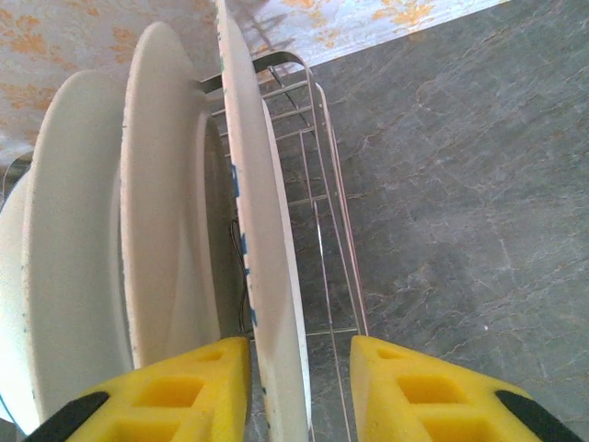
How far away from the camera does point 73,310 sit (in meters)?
0.124

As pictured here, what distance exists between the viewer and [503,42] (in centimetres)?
28.6

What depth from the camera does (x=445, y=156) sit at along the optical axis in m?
0.293

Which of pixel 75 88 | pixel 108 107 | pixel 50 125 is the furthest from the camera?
pixel 108 107

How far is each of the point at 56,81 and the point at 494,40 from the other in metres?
0.387

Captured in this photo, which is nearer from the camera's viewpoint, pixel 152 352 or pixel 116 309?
pixel 152 352

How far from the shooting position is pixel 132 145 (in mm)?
94

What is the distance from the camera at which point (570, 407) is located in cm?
24.3

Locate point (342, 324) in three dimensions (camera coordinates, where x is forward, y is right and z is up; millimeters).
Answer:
(308, 38, -91)

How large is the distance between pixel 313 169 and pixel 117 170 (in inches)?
7.65

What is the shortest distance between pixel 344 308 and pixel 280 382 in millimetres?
233

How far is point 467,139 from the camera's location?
288 mm

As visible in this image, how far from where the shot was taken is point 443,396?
2.77 inches

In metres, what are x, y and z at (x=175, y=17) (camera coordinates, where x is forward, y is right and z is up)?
(0.274, -0.094, 0.154)

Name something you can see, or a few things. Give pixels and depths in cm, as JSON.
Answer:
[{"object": "table", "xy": [460, 184], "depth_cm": 28.6}, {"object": "outermost plate", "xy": [268, 277], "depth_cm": 8.7}]

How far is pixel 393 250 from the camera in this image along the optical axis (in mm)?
299

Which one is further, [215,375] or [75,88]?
[75,88]

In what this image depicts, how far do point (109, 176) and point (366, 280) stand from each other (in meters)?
0.215
